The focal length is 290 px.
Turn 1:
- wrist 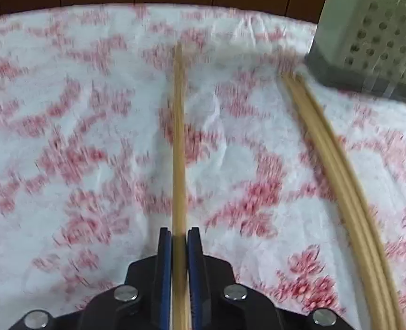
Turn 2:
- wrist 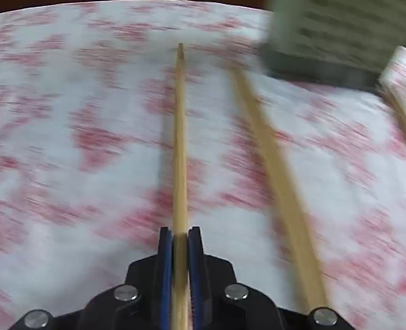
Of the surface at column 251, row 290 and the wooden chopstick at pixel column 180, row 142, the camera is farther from the wooden chopstick at pixel column 180, row 142.
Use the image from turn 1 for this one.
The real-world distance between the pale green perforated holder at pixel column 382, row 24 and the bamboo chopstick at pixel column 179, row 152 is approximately 200 millimetres.
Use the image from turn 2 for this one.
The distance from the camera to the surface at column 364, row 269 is 130 millimetres.
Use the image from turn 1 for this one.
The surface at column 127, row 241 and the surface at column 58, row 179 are 55 millimetres apart.
